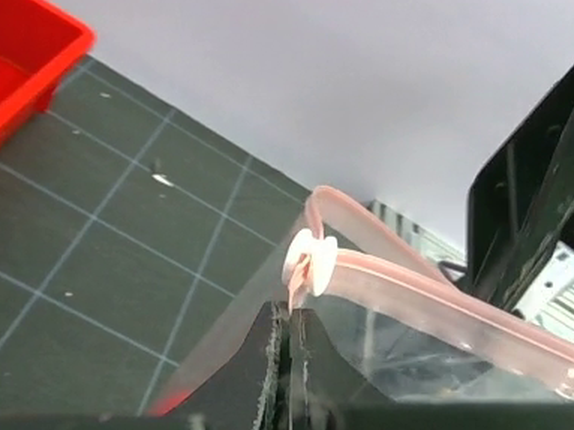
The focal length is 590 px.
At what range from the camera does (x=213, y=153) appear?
2.346 ft

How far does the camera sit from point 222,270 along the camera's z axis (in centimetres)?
58.1

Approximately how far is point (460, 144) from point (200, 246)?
38.8cm

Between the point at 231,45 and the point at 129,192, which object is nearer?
the point at 129,192

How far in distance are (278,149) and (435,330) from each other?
0.669m

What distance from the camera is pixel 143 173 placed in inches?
24.32

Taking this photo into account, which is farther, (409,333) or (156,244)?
(156,244)

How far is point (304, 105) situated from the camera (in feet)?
2.549

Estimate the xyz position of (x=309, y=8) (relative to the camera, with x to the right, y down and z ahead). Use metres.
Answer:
(0.027, -0.244, 0.708)

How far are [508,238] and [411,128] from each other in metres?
0.612

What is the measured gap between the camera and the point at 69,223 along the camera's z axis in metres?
0.518

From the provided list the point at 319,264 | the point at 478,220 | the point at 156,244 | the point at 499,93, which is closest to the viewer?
the point at 319,264

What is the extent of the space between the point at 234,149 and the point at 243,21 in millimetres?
154

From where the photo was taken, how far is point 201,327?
0.518 meters

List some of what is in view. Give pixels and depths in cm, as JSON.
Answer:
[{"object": "white slider", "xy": [312, 262], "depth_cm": 15.0}]

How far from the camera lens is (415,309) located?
15.9 cm

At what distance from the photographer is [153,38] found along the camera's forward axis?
754 mm

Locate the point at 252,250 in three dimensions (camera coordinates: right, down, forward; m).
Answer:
(-0.036, 0.039, 0.629)
